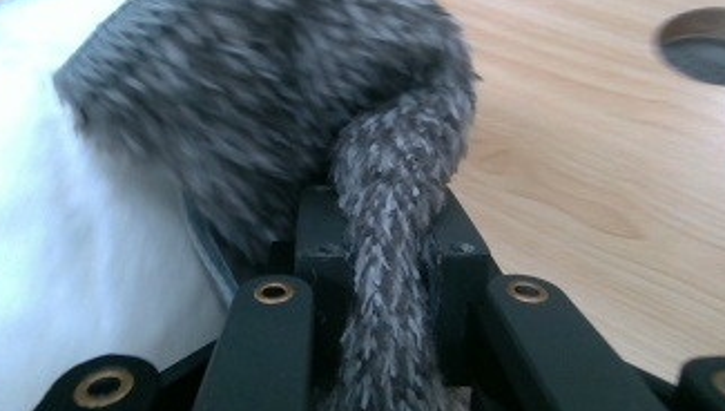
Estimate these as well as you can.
1. Compute the depth of pixel (x=507, y=237) in camera coordinates. (in metres)
Pixel (x=507, y=237) sits 0.187 meters from the camera.
2. Next, the distance between pixel (x=507, y=237) and pixel (x=355, y=52). (in metres)
Pixel (x=507, y=237) and pixel (x=355, y=52) are 0.117 meters apart.
3. please estimate depth for pixel (x=92, y=302)
(in metres)
In this image, the depth of pixel (x=92, y=302) is roughly 0.090 meters.
